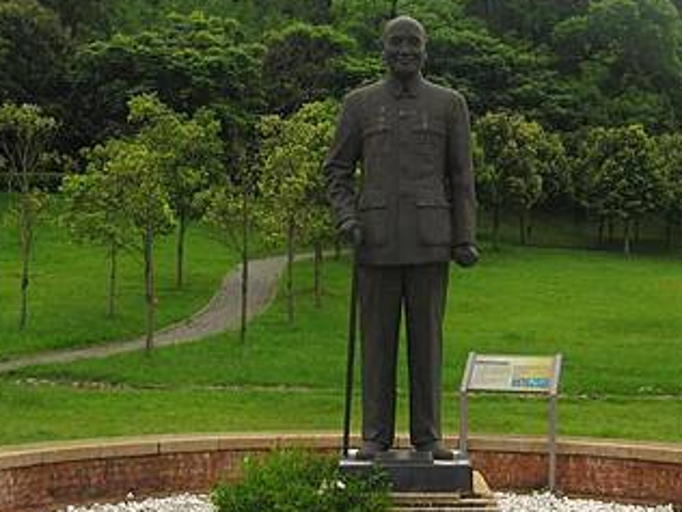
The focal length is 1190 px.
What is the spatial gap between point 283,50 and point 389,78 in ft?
171

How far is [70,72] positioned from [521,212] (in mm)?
23483

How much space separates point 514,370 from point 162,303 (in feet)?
80.7

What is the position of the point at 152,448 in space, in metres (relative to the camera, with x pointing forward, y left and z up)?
(12.33, 1.93, -1.97)

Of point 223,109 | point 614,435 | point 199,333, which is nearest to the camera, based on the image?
point 614,435

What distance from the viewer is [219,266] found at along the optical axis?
44.6 meters

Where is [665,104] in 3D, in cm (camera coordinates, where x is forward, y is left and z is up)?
(7019, -1946, 906)

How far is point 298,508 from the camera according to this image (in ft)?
27.1

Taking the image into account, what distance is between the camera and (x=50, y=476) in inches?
463

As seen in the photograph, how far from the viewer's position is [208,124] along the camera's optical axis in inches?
1758

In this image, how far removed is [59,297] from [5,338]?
660cm

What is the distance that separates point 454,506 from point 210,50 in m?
50.6

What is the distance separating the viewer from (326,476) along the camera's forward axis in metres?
8.75

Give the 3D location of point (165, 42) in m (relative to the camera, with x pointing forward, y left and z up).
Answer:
(58.42, 8.56, 10.42)

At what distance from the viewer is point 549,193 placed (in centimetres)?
5771

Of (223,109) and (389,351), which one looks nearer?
(389,351)

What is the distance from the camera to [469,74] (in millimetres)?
64122

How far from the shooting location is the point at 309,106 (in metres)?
37.3

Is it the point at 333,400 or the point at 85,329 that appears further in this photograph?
the point at 85,329

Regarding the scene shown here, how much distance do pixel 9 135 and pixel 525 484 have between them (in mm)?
45543

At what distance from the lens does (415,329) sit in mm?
9269

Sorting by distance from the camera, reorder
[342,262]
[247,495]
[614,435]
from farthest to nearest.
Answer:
[342,262], [614,435], [247,495]

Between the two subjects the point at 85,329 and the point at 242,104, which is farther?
the point at 242,104
